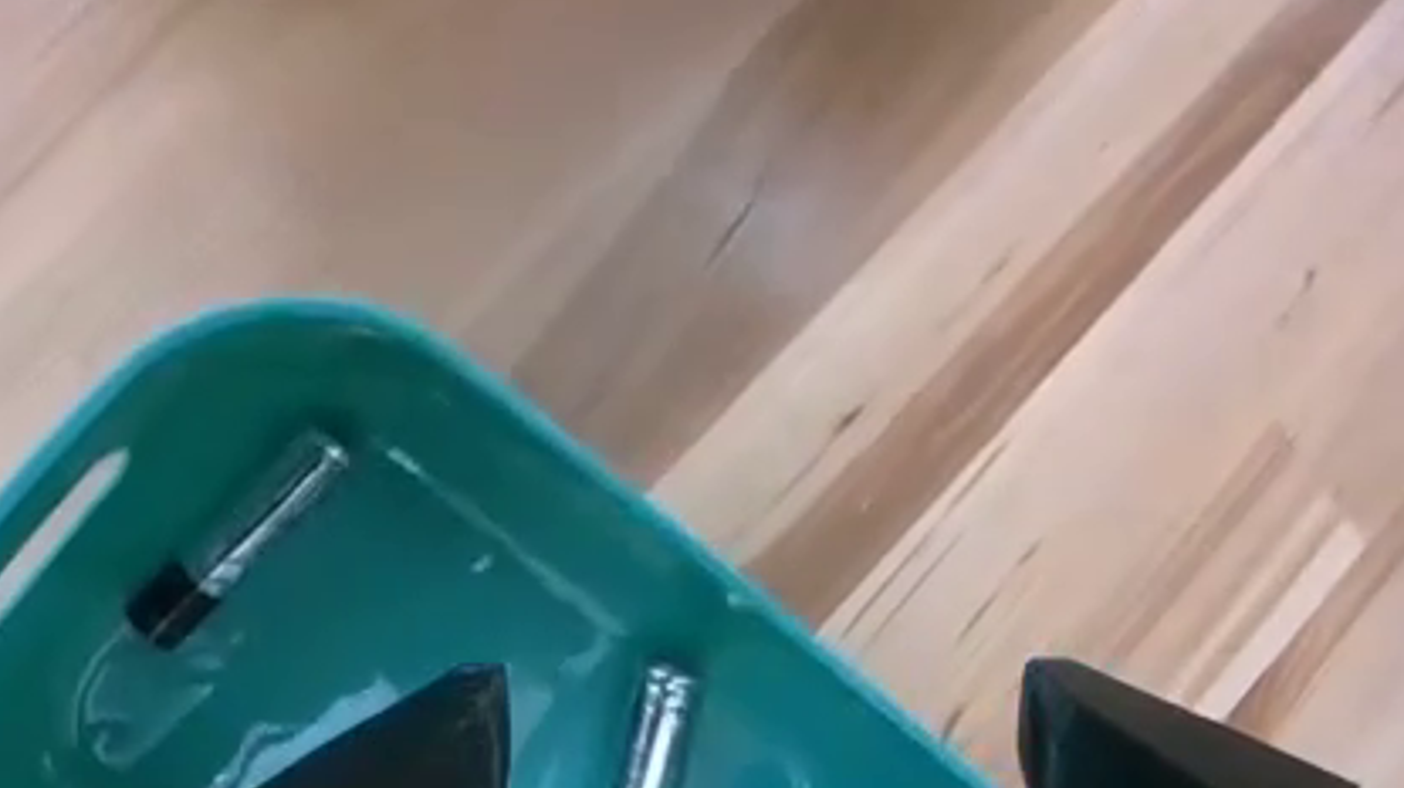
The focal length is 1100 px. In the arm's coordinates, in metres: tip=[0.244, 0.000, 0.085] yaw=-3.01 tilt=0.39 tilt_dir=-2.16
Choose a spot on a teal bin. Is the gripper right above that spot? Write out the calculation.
Teal bin: pixel (32, 634)
Going straight down, the gripper lands at: (600, 597)
Gap right in the picture: about -0.094 m
Gap up in the picture: about -0.001 m
Picture right, in the arm's axes = (cos(yaw), sin(yaw)) = (cos(-3.01), sin(-3.01)) = (-0.991, -0.131)
Picture up, in the arm's axes = (-sin(yaw), cos(yaw)) = (0.131, -0.991)
Move = gap right * picture right + gap up * picture up = -0.094 * (-0.991, -0.131) + (-0.001) * (0.131, -0.991) = (0.093, 0.013) m
Target = tip + move = (0.244, 0.000) + (0.093, 0.013) = (0.337, 0.013) m
Length of the move = sqrt(0.093^2 + 0.013^2) = 0.094 m
Lined up (within 0.02 m)? 0.094 >= 0.02, so no
